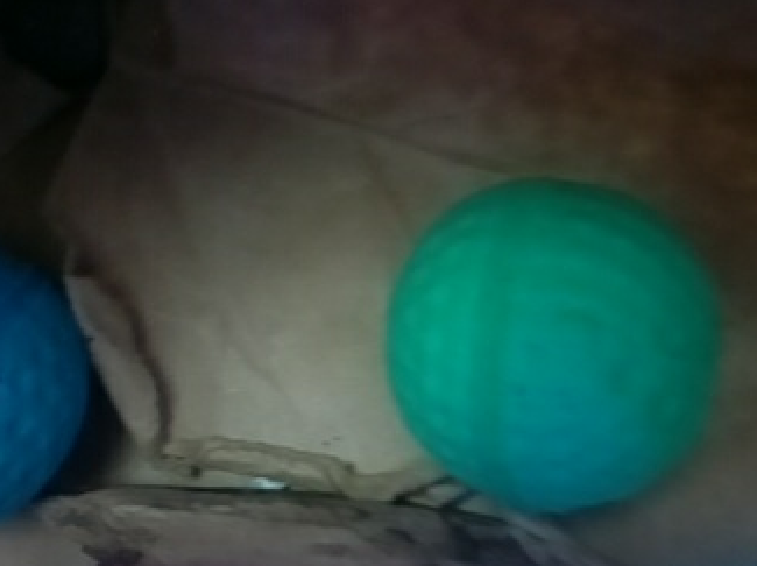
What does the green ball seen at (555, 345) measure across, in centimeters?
3.7 centimeters.

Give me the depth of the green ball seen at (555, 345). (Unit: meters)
0.078 meters.

